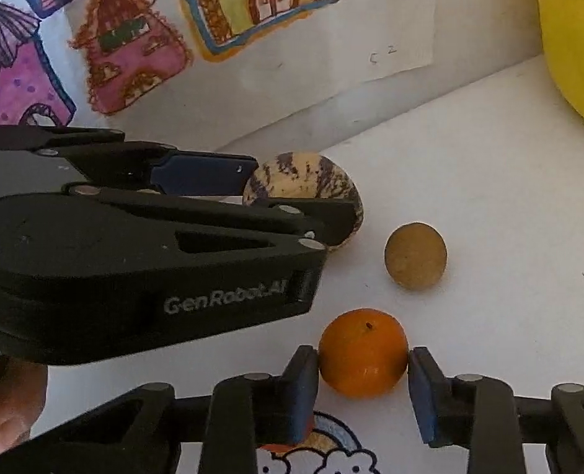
Any idea how far pixel (402, 272) is from pixel (235, 450) (centimetres)?
=> ~13.0 centimetres
I need to know: is pixel (357, 303) over 9 centimetres from the camera? (yes/no)
=> yes
Estimate how far pixel (154, 328) lies from pixel (214, 265) in the physical scene. Report lengths in centimetres.
=> ~1.7 centimetres
What's the z-distance of pixel (214, 265) from the camera (centimetres)?
=> ~9.1 centimetres
Could you work out the distance between pixel (357, 303) and pixel (86, 238) (centimetres)?
=> ~13.2 centimetres
Depth to pixel (64, 242), please. Report lengths in centimetres.
=> ~8.1 centimetres
